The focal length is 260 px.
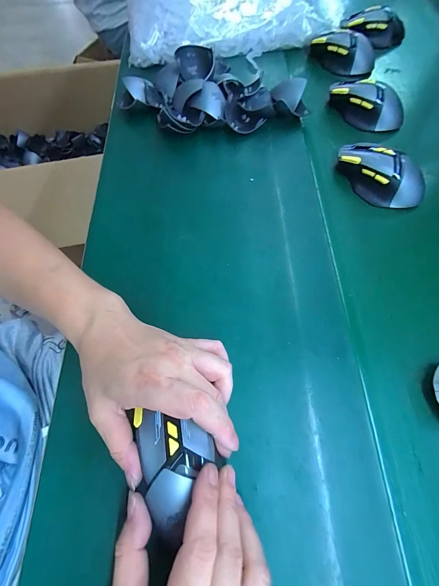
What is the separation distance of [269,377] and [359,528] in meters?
0.132

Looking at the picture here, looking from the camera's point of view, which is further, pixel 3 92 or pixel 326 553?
pixel 3 92

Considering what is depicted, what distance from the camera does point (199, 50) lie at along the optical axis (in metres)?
0.404

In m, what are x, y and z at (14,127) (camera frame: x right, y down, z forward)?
(-0.646, -0.518, 0.823)

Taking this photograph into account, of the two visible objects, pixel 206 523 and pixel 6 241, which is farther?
pixel 6 241

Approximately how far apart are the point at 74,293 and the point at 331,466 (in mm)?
278

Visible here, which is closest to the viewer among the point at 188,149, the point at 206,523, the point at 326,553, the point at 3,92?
the point at 206,523

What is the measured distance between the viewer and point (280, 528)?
0.208m

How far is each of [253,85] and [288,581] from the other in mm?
577

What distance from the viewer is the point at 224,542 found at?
169 millimetres

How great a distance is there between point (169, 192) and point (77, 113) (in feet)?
2.221

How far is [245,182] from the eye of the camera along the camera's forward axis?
35.5 centimetres

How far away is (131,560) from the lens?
0.574 ft

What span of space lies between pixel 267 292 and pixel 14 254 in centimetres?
25.5

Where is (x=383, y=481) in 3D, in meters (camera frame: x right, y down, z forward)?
(0.141, 0.162, 0.225)

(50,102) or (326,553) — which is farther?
(50,102)

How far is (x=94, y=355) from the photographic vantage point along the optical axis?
213mm

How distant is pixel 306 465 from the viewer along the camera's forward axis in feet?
0.743

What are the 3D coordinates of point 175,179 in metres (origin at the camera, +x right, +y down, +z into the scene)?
(-0.063, -0.160, 0.371)

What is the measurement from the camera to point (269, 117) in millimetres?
382

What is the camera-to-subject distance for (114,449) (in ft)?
0.683

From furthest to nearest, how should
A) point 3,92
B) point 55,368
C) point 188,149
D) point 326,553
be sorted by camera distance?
point 3,92 → point 188,149 → point 55,368 → point 326,553

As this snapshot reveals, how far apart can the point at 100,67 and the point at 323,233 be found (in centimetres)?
75.2
